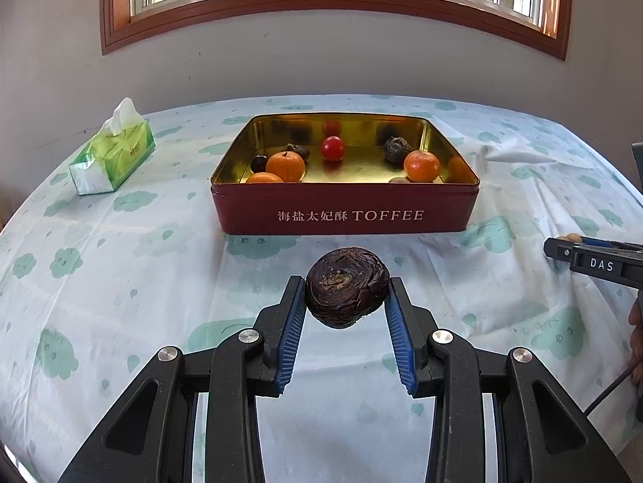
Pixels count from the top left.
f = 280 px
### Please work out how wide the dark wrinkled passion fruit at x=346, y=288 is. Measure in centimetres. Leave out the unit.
3.7

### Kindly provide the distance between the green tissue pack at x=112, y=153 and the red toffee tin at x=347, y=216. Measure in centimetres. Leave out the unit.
33.1

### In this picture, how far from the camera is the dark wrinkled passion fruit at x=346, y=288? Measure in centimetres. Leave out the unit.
10.7

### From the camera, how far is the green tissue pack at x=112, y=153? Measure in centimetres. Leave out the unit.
26.8

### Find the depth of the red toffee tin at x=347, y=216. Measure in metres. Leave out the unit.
0.224

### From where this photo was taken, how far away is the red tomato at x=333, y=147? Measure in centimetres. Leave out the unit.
32.4

